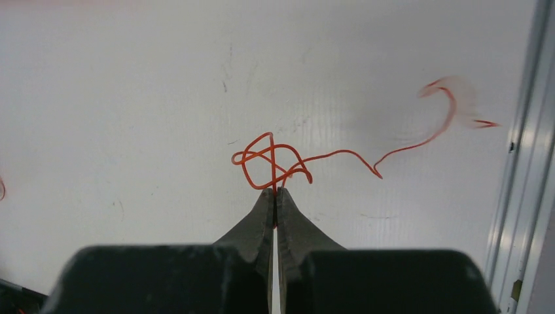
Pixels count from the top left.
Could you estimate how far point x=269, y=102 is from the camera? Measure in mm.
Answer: 323 millimetres
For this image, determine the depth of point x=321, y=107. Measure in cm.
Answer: 30.5 centimetres
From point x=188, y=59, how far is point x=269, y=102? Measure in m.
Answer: 0.118 metres
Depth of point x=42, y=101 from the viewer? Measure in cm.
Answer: 45.2 centimetres
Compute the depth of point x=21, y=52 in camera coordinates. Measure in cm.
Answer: 44.3 centimetres
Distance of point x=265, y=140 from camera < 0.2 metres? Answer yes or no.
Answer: No
